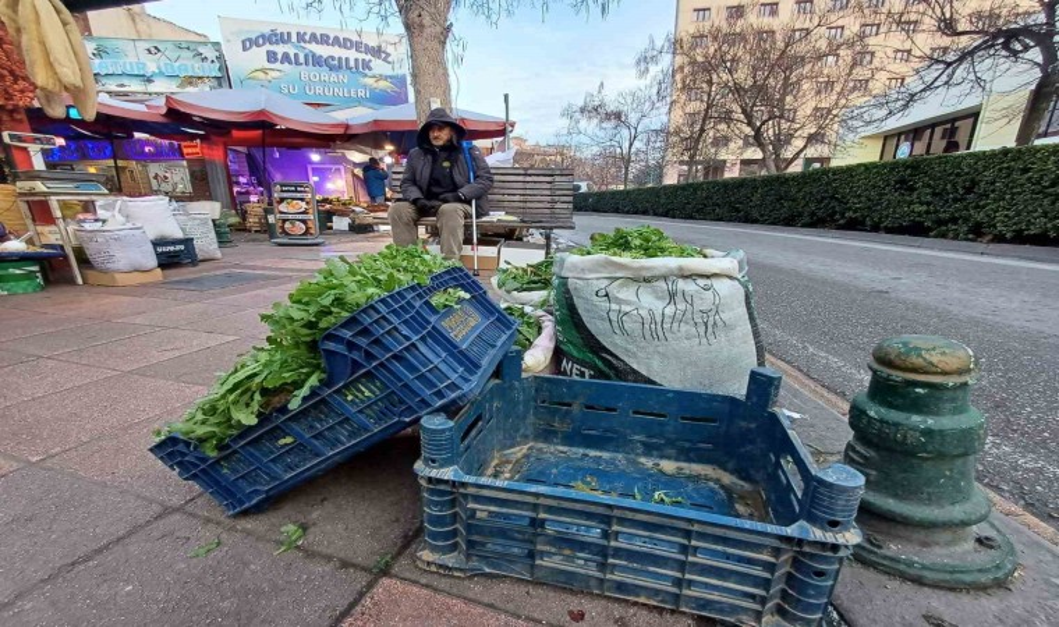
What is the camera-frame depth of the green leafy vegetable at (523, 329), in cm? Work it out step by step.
Edges: (511, 304), (527, 350)
Actual size across the view ≈ 27.2 cm
Size in the image = sqrt((527 - 511)^2 + (350 - 304)^2) = 49 px
Focal length ≈ 470 px
Distance from the camera = focal length * actual size / size in the image = 470 * 27.2 / 49 = 260.9 cm
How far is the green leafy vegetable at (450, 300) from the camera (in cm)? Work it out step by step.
Edges: (432, 304), (469, 293)
Actual size across the view ≈ 13.6 cm
Size in the image = sqrt((469 - 432)^2 + (304 - 293)^2) = 39 px
Distance from the camera = focal length * actual size / size in the image = 470 * 13.6 / 39 = 163.9 cm
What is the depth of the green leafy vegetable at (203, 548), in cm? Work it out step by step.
Edges: (190, 557), (221, 541)
Actual size across the view ≈ 10.2 cm
Size in the image = sqrt((221 - 190)^2 + (557 - 541)^2) = 35 px
Distance from the camera = focal length * actual size / size in the image = 470 * 10.2 / 35 = 137.0 cm
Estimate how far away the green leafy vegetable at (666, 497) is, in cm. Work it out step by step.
Edges: (651, 497), (685, 503)
Actual size across the view ≈ 11.5 cm
Size in the image = sqrt((685 - 651)^2 + (503 - 497)^2) = 35 px
Distance from the camera = focal length * actual size / size in the image = 470 * 11.5 / 35 = 154.4 cm
